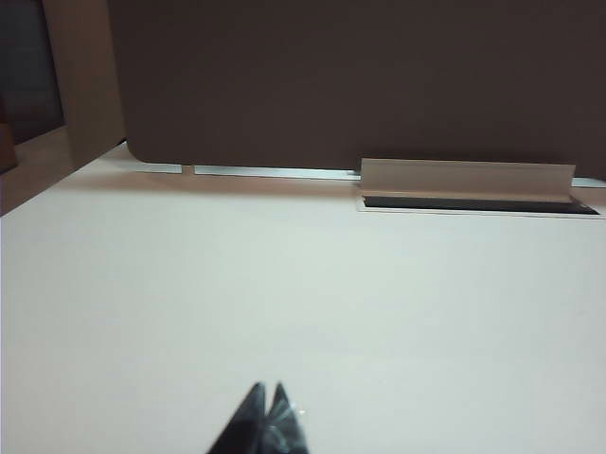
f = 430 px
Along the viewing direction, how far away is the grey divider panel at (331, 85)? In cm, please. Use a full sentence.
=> Seen from the camera, the grey divider panel at (331, 85) lies at a depth of 71.8 cm.
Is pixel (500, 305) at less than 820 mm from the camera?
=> yes
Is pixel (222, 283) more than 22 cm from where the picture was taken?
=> yes
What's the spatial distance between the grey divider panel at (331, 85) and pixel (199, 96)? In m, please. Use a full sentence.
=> A string stretched from the grey divider panel at (331, 85) to pixel (199, 96) would measure 0.225 m.
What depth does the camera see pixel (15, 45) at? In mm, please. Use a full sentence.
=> In camera coordinates, pixel (15, 45) has a depth of 2288 mm.
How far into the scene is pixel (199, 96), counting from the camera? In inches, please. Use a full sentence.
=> Measured from the camera, pixel (199, 96) is 28.8 in away.
